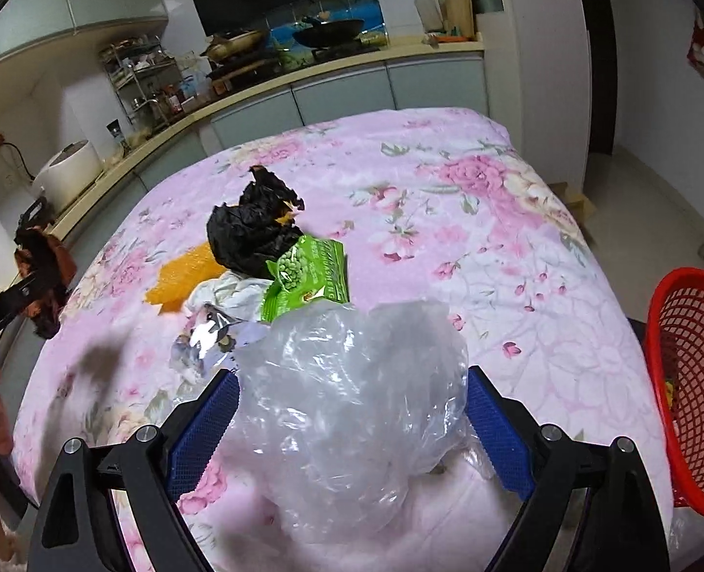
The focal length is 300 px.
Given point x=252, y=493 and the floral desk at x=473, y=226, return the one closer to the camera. point x=252, y=493
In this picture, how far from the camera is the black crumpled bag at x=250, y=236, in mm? About 188 millimetres.
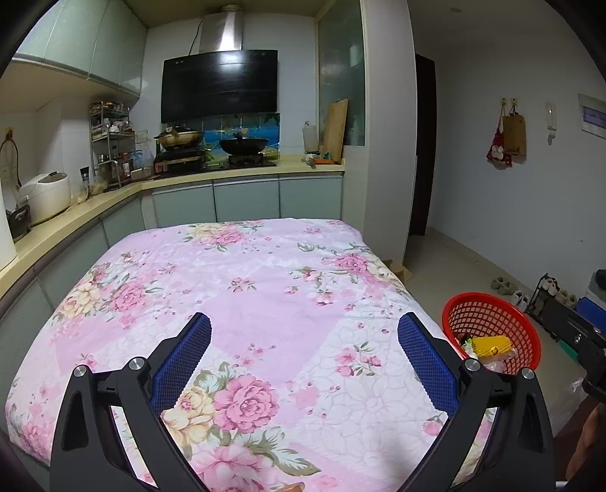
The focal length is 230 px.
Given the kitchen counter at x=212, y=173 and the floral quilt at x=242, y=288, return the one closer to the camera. the floral quilt
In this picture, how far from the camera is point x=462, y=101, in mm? About 1486 millimetres.
